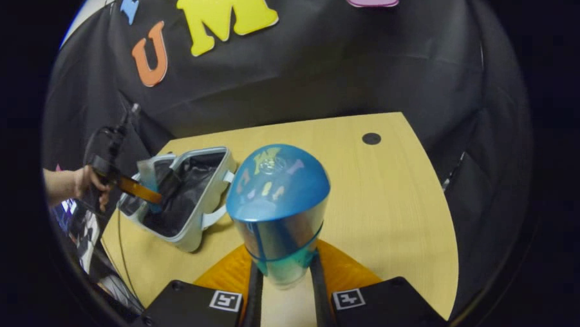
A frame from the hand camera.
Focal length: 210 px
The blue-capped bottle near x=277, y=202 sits 71 millimeters from the camera.
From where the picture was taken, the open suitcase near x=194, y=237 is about 402 millimeters away.
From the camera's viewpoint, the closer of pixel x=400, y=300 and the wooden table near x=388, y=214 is pixel x=400, y=300.
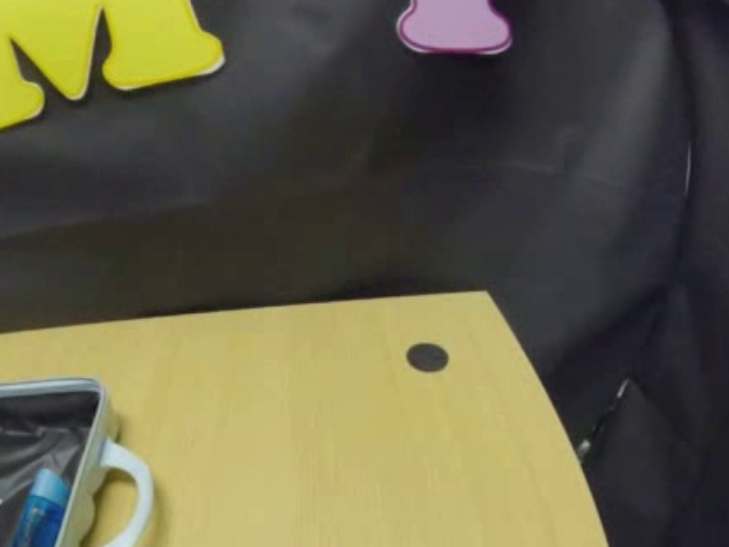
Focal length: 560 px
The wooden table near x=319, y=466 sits 556 millimeters from the camera.
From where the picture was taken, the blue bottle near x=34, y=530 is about 383 millimeters away.
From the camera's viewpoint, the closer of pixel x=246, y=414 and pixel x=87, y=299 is pixel x=246, y=414.
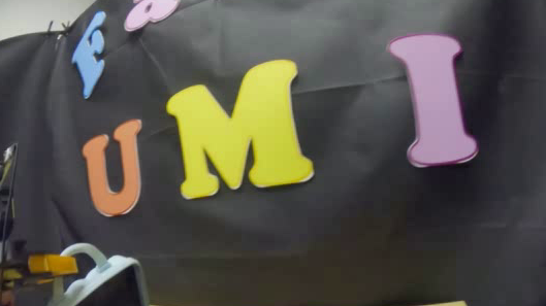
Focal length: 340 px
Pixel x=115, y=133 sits 982 millimeters from the camera.
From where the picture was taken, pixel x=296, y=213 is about 779 millimeters away.
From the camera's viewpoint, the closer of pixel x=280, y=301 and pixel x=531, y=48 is pixel x=531, y=48.
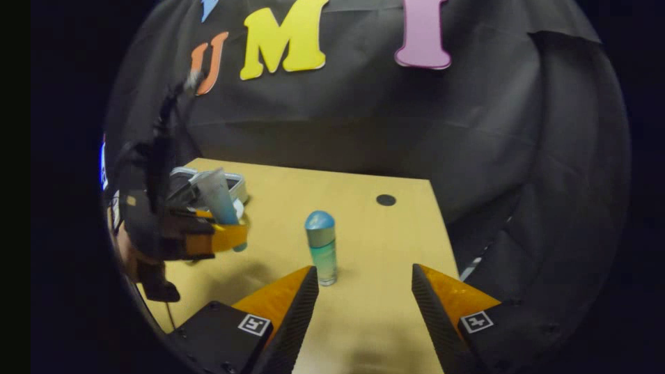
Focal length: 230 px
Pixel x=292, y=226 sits 560 millimeters from the camera.
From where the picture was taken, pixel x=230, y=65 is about 703 millimeters away.
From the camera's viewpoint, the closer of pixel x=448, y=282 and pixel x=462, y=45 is pixel x=448, y=282.
